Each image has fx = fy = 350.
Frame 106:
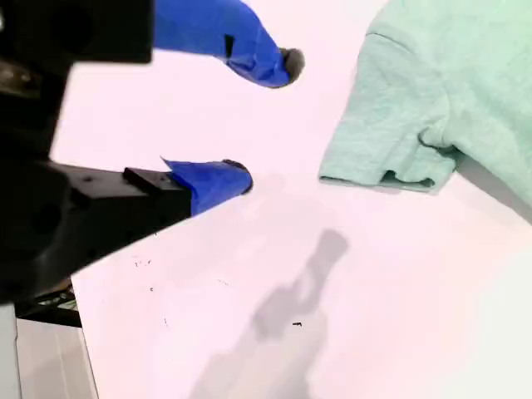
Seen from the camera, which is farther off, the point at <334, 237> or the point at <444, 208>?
The point at <334, 237> is the more distant one.
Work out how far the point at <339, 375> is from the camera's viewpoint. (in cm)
Looks like 14.9 cm.
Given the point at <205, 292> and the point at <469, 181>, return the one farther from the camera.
The point at <205, 292> is further away.
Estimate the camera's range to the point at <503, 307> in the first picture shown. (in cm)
12.6 cm.
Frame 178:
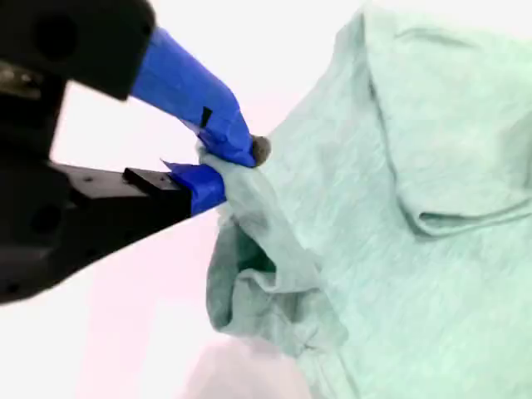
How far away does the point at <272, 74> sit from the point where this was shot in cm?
Roughly 20.7 cm.
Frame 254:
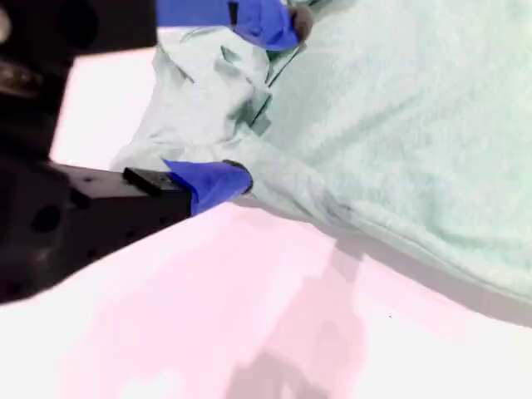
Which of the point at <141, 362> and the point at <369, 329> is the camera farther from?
The point at <141, 362> is the farther one.
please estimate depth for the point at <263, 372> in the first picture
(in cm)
Close to 16.7 cm.
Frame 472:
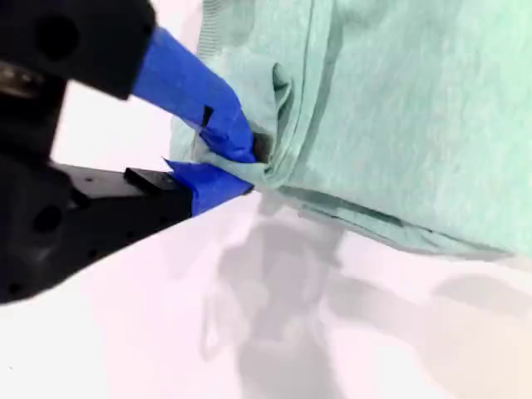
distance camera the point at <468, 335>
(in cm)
Close to 11.4 cm.
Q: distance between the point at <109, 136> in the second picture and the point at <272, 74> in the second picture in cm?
Just about 18.1 cm.
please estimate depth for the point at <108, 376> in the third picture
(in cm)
Its depth is about 21.6 cm.
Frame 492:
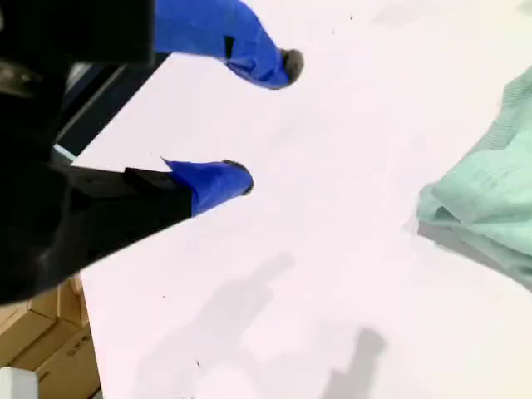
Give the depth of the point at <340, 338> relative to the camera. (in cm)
I'd say 19.3 cm.
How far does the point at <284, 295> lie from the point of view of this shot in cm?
Looks like 23.2 cm.
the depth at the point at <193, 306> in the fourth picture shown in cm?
Depth: 17.8 cm.
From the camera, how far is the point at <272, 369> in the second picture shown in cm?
Its depth is about 15.6 cm.
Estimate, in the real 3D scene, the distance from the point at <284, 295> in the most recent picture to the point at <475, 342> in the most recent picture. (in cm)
My estimate is 11.2 cm.
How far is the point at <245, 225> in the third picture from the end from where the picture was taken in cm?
The depth is 19.6 cm.
